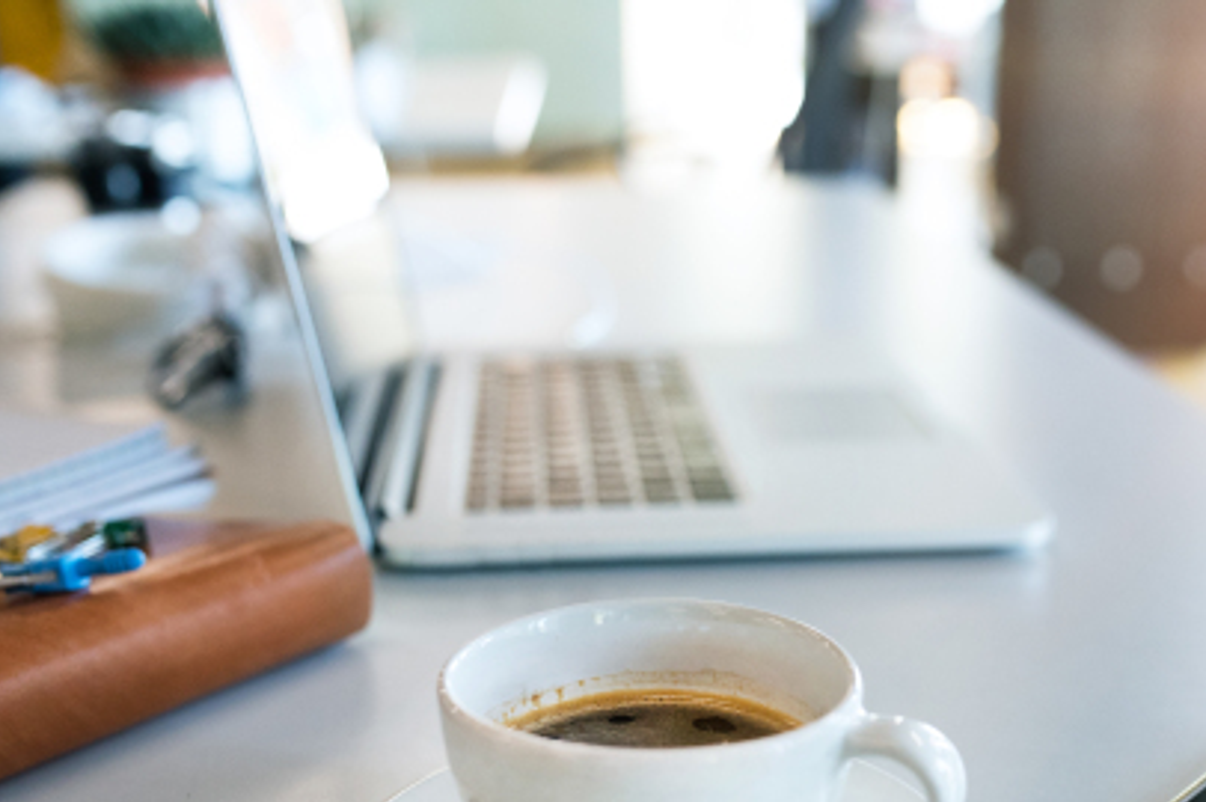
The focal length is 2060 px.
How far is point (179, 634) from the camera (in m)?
0.592
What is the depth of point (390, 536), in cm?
71.5
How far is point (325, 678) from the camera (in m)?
0.636
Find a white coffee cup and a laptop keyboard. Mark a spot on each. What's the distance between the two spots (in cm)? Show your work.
White coffee cup: pixel (678, 794), depth ≈ 43.8 cm
Laptop keyboard: pixel (592, 438), depth ≈ 82.0 cm
Gap in the image plane ≈ 11.6 cm
Depth gap = 82.0 - 43.8 = 38.2 cm
Total distance = sqrt(gap in the image plane^2 + depth gap^2) = sqrt(11.6^2 + 38.2^2) = 39.9 cm
